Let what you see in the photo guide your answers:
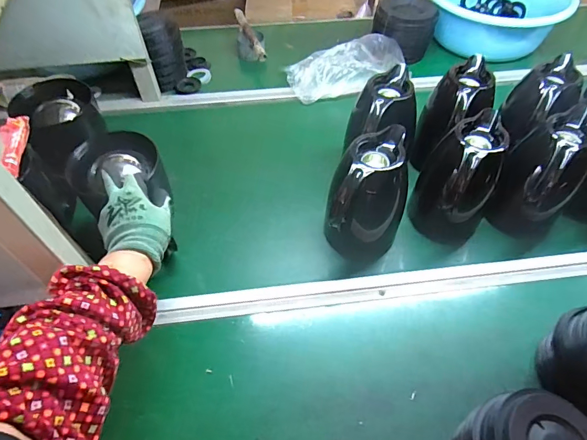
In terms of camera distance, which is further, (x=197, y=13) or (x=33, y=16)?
(x=197, y=13)

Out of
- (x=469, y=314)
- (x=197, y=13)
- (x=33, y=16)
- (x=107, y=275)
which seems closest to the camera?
(x=107, y=275)

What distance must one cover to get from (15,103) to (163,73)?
1.161ft

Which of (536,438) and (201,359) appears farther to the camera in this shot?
(201,359)

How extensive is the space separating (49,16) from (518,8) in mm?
1267

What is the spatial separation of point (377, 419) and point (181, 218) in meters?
0.454

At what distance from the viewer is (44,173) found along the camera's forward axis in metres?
0.678

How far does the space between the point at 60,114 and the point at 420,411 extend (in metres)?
0.738

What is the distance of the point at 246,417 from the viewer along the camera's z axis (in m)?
0.524

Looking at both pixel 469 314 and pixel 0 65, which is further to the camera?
pixel 0 65

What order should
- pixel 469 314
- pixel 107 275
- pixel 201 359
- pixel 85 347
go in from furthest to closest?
pixel 469 314 > pixel 201 359 > pixel 107 275 > pixel 85 347

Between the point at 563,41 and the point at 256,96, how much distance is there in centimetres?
84.6

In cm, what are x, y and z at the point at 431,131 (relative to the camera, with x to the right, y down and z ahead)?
(25.9, -16.6, 72.7)

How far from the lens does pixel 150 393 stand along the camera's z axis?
1.729 feet

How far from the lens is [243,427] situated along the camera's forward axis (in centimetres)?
51.7

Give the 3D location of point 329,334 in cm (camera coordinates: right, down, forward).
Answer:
(5.6, 17.6, 59.2)

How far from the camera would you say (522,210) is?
2.265 ft

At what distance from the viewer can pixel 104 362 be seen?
1.221 feet

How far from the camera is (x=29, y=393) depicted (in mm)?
296

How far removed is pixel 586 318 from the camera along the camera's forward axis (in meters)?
0.476

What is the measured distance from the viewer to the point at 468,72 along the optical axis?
27.56 inches

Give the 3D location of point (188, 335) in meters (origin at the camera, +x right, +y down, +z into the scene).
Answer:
(-0.157, 0.172, 0.575)

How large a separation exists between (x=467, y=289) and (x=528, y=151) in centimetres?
25.6
